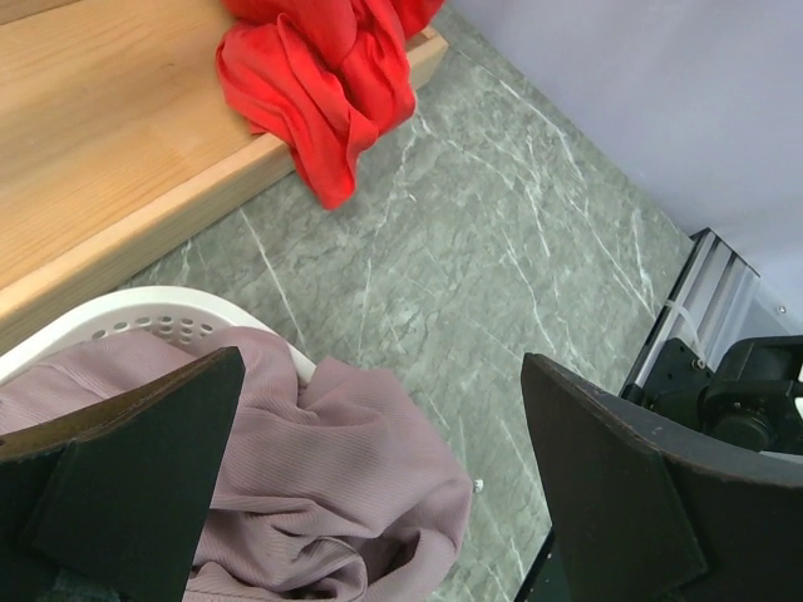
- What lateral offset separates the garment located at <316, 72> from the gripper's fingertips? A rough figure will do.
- left by 56 mm
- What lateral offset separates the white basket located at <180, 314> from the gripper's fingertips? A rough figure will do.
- left by 123 mm
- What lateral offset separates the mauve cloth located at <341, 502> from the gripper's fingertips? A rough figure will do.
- left by 19 mm
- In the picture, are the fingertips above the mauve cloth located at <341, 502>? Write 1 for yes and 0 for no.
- 1
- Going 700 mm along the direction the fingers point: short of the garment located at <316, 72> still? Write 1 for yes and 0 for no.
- 0
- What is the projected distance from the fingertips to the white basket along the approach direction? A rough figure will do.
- roughly 93 mm
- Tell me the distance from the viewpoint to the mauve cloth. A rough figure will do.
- roughly 213 mm
